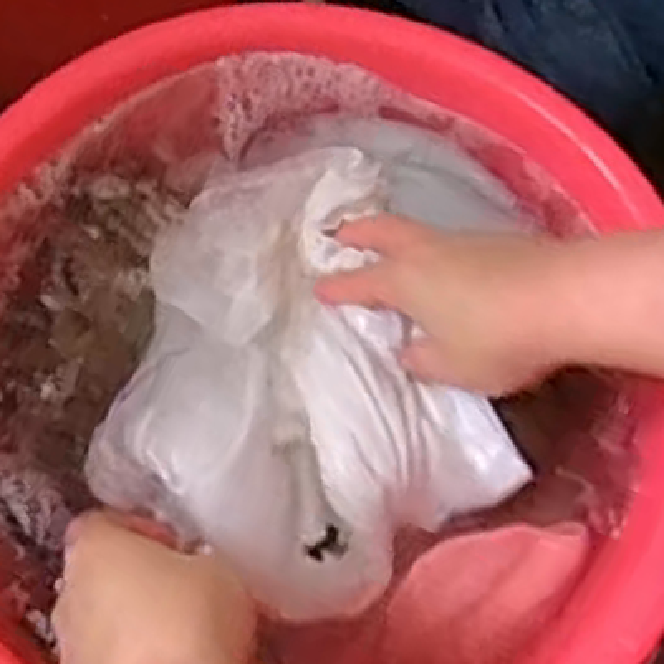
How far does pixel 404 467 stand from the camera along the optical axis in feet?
1.786

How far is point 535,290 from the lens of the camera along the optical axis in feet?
1.509

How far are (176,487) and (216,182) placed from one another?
0.532 feet

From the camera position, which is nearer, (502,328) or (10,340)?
(502,328)

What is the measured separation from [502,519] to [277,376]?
0.115 metres

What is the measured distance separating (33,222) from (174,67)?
4.40 inches

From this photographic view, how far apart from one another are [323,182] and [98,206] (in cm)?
11.3

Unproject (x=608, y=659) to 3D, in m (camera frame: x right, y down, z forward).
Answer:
(0.102, 0.121, 0.495)

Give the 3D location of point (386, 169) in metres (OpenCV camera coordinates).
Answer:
(0.028, -0.083, 0.621)

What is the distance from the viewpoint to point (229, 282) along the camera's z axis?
1.896ft

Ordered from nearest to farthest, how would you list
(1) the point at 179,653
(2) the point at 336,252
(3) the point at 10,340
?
1. (1) the point at 179,653
2. (3) the point at 10,340
3. (2) the point at 336,252

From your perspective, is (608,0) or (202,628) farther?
(608,0)

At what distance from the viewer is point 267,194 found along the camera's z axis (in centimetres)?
61.0

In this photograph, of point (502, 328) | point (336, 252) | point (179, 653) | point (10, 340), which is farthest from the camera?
point (336, 252)

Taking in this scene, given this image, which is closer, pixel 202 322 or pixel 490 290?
pixel 490 290

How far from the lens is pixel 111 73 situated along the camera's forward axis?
0.592m

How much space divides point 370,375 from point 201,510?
9.8 centimetres

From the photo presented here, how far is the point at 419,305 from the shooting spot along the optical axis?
1.680 feet

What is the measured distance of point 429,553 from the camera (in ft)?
1.803

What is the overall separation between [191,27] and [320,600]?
282 millimetres

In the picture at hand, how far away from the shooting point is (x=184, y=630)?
15.62 inches

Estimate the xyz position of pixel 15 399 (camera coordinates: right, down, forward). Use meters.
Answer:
(-0.142, 0.031, 0.536)

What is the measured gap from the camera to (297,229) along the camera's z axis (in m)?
0.606
